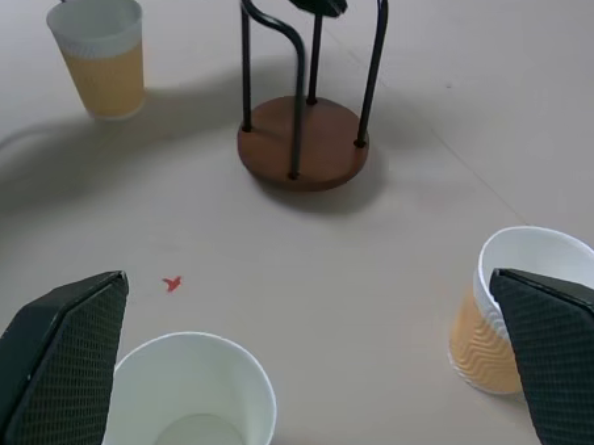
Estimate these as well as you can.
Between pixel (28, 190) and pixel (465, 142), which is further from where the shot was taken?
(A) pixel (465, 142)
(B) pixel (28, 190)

A

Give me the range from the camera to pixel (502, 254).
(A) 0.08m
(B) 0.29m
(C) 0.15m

B

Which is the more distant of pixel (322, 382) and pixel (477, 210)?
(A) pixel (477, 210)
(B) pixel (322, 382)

A

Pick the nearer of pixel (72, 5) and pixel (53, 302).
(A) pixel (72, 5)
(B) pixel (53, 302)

B

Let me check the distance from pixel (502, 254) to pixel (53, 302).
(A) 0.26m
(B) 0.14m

A

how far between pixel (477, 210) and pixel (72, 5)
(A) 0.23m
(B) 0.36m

B

